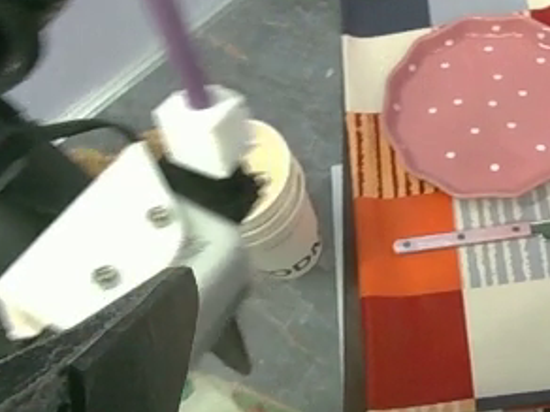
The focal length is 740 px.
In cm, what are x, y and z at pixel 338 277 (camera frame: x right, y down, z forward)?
(5.6, 6.1, 63.6)

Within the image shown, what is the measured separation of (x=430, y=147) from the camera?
2.131ft

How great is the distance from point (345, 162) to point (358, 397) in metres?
0.215

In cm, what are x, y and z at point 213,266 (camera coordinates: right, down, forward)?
(-1.5, 1.5, 19.4)

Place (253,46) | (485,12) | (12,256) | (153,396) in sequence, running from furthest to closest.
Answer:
(253,46) → (485,12) → (12,256) → (153,396)

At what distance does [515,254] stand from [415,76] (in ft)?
0.660

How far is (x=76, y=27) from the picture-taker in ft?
2.633

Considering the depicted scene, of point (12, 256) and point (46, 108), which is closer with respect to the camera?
point (12, 256)

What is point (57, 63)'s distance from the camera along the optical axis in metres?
0.818

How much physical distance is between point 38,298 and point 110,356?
0.106m

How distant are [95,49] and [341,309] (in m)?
0.417

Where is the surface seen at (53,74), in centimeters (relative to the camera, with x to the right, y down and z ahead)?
(-23.3, -14.2, 82.6)

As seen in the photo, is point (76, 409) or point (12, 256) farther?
point (12, 256)

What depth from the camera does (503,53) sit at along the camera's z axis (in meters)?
0.668

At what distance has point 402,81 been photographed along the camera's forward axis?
0.684 m

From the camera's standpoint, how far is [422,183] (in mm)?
645

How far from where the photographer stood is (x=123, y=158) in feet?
0.677

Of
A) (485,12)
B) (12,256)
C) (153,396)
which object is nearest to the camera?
(153,396)

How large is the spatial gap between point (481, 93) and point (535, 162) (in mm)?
88

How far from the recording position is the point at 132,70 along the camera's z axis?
2.705ft

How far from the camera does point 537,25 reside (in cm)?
65.9

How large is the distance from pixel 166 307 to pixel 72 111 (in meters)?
0.740

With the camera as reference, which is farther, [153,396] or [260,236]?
[260,236]
